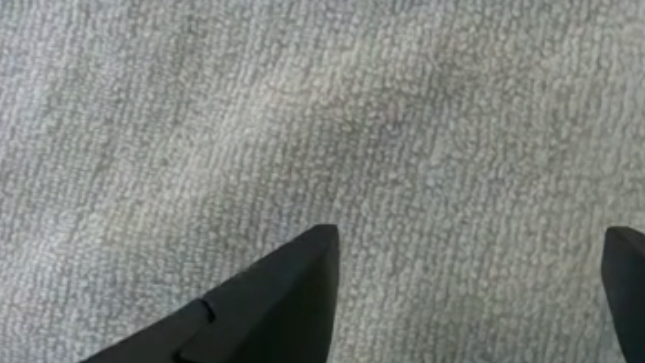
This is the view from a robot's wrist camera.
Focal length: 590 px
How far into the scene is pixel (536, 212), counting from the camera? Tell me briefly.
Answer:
In camera coordinates, pixel (536, 212) has a depth of 11.8 centimeters.
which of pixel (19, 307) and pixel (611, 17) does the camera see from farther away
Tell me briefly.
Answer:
Of pixel (19, 307) and pixel (611, 17), the one sitting further away is pixel (19, 307).
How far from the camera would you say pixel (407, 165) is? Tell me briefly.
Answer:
Relative to the camera, pixel (407, 165) sits at a depth of 12.5 centimeters.
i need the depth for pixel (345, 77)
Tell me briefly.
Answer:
Measured from the camera, pixel (345, 77) is 12.9 centimeters away.
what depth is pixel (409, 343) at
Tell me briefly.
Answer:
Pixel (409, 343) lies at roughly 12.4 centimeters from the camera.
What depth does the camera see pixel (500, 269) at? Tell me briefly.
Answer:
The camera is separated from pixel (500, 269) by 12.0 centimeters.
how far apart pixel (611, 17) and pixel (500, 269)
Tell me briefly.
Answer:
distance from pixel (611, 17) to pixel (500, 269) is roughly 5.8 centimeters
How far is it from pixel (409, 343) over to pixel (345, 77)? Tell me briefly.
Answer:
The real-world distance between pixel (409, 343) and pixel (345, 77) is approximately 5.8 centimeters.
